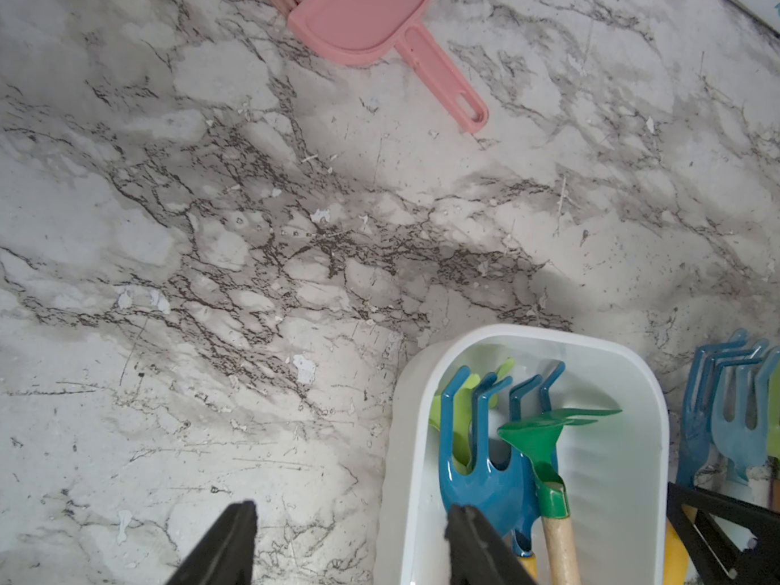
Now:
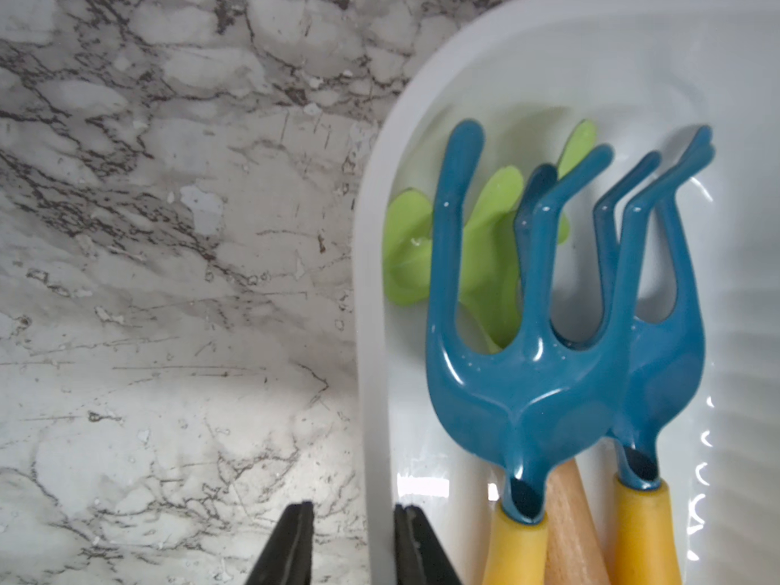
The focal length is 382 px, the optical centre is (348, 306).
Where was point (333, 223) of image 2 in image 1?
[373, 384]
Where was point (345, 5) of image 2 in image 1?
[394, 273]
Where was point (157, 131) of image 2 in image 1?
[287, 323]
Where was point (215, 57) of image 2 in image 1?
[324, 289]
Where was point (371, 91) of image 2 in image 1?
[402, 317]
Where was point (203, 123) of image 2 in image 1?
[312, 322]
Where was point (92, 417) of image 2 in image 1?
[213, 489]
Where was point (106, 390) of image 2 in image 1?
[225, 473]
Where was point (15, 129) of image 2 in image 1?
[209, 312]
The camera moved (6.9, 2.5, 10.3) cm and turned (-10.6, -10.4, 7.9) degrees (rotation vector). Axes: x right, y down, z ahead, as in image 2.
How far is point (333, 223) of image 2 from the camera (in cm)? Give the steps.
Same point in image 1: (373, 384)
Lens distortion: small
With the camera's turn undone = (373, 384) rotated by (10.6, 10.4, -7.9) degrees = (449, 305)
Parallax in x = 449 - 333 = 116 px
Pixels from centre = 449 - 348 = 101 px
Depth = (focal length * move right - pixels from centre * move ahead) / parallax = (382 * 6.9 - 101 * 10.3) / 116 = (2635.8 - 1040.3) / 116 = 1595.5 / 116 = 13.8 cm
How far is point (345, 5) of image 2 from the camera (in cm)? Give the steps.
Same point in image 1: (394, 273)
Lens distortion: small, but non-square pixels can throw off triangulation
Estimated depth: about 13.1 cm
